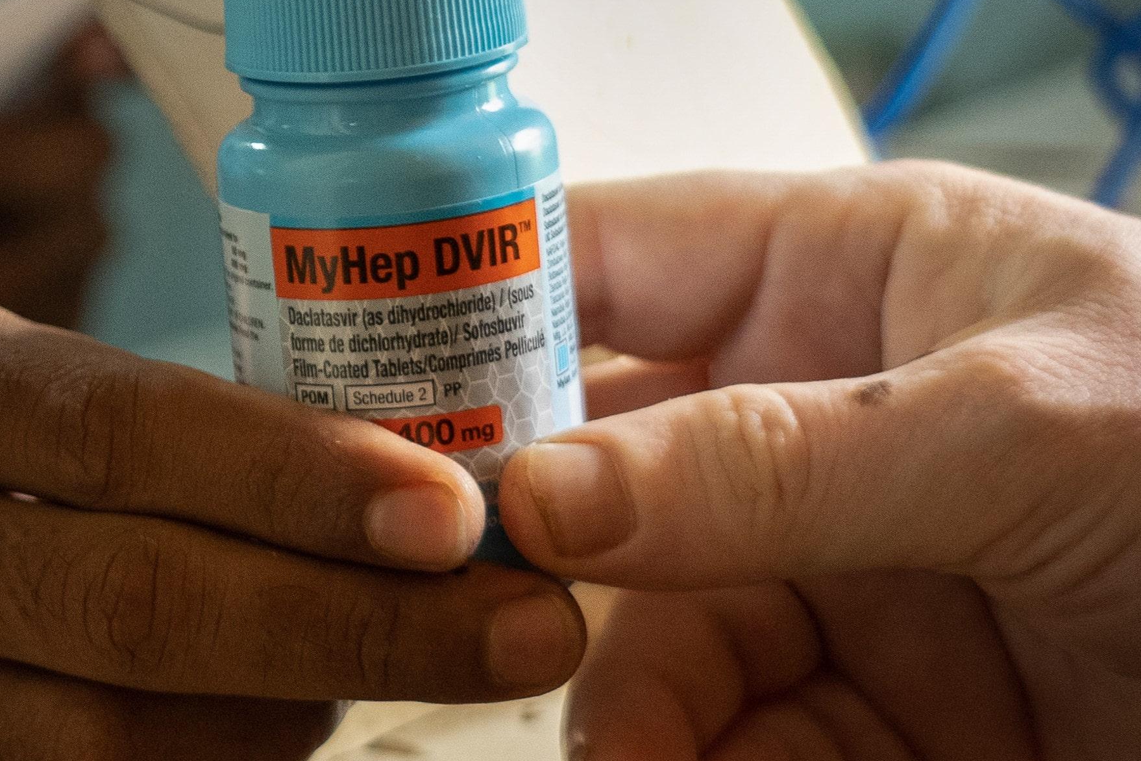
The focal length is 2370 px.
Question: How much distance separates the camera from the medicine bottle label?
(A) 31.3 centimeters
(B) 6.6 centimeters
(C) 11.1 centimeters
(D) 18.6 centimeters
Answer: A

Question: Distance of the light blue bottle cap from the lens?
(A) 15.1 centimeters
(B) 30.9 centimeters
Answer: B

